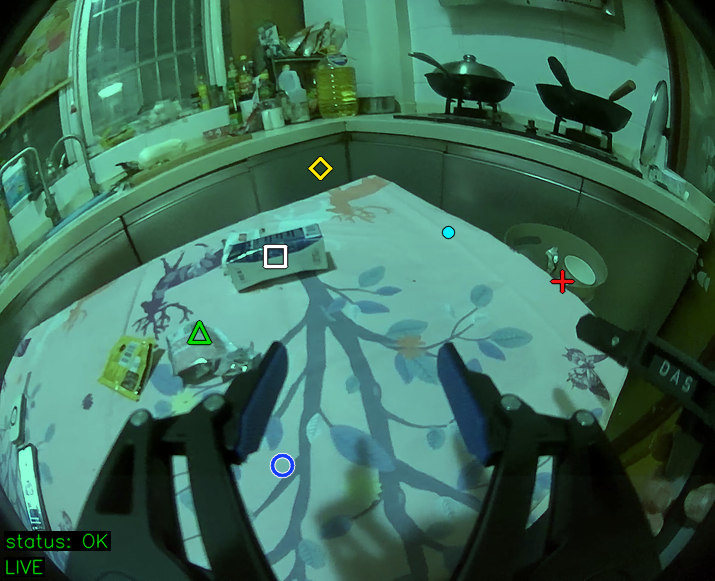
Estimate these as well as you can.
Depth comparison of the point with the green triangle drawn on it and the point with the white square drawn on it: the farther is the point with the white square drawn on it.
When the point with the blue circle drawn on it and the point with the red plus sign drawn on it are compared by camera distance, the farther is the point with the red plus sign drawn on it.
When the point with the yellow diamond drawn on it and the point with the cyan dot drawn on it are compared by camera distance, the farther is the point with the yellow diamond drawn on it.
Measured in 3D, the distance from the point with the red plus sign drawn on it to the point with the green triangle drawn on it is 52.0 centimetres.
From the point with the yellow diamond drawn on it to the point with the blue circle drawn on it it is 86.4 centimetres.
